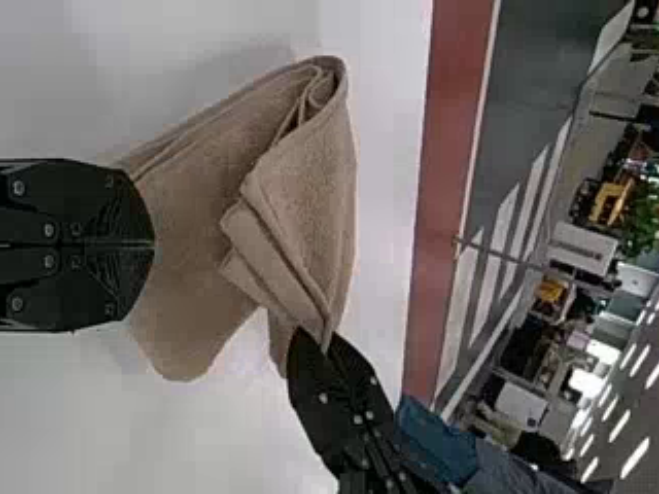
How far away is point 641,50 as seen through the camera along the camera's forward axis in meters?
7.216

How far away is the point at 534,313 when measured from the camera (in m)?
8.892

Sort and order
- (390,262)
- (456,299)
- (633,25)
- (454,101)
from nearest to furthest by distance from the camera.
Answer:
(390,262)
(454,101)
(456,299)
(633,25)

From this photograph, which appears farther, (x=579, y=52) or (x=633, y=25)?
(x=633, y=25)

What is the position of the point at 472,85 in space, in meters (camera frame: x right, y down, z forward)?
(0.900, -1.024, 2.864)

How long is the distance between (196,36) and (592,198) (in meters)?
9.551

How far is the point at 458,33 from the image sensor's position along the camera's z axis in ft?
7.978

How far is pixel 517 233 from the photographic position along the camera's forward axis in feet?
19.242

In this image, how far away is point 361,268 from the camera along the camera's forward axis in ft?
1.842

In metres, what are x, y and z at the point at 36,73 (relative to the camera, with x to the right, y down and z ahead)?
(-0.138, -0.082, 0.200)

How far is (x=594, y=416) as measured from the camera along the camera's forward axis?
9090 millimetres

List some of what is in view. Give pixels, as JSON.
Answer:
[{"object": "towel", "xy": [196, 225]}]

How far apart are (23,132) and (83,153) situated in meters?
0.032

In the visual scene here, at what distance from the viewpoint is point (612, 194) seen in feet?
27.406

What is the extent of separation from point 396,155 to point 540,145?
17.369ft

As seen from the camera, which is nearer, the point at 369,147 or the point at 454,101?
the point at 369,147

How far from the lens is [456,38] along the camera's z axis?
243.6 cm

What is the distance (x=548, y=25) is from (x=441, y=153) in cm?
191.8
